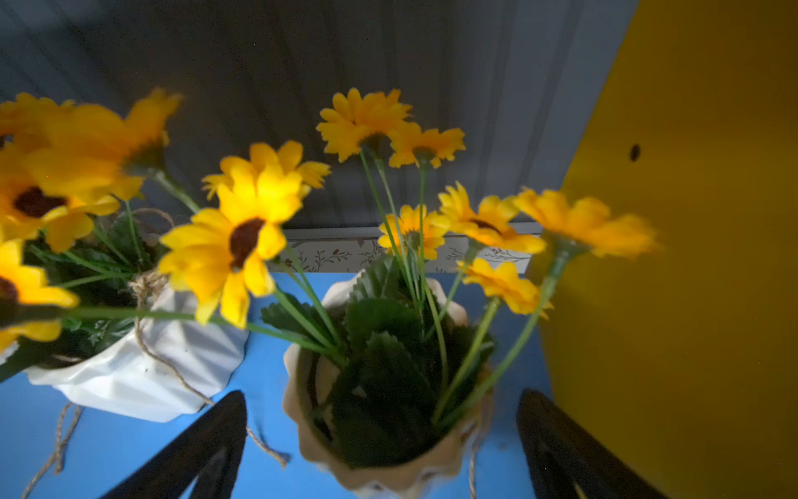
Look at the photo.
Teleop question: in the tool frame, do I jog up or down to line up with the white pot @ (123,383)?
Down
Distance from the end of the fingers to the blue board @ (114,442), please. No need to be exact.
22 cm
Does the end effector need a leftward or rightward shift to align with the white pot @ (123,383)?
Left
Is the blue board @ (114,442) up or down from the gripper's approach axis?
Down
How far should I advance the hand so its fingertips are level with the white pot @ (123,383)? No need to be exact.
4 cm
